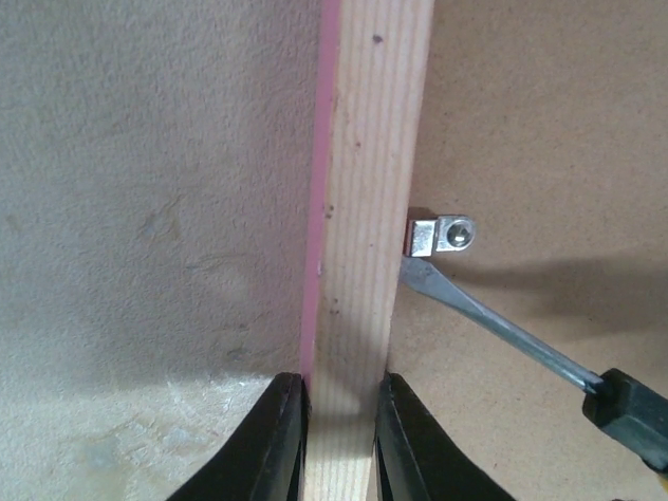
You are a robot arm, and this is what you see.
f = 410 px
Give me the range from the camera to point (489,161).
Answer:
3.3 inches.
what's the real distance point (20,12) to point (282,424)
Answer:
3.3 inches.
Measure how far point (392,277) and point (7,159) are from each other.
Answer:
3.0 inches.
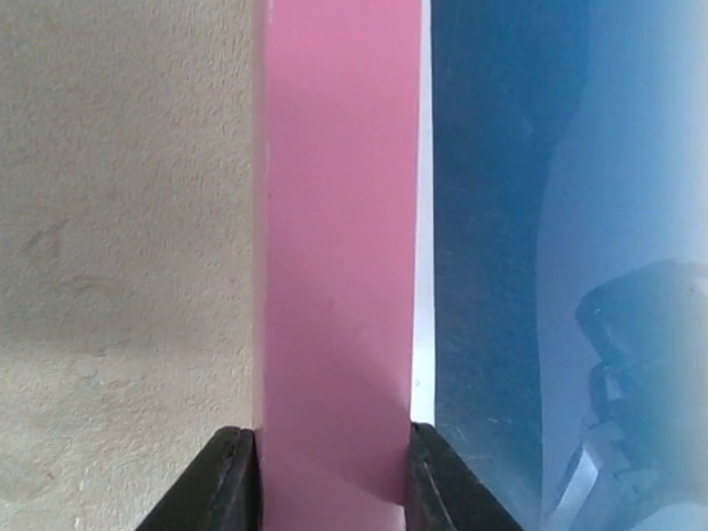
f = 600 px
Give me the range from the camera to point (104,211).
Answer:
5.6 inches.
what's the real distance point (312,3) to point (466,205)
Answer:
3.8 inches.
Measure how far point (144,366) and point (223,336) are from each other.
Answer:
0.8 inches.
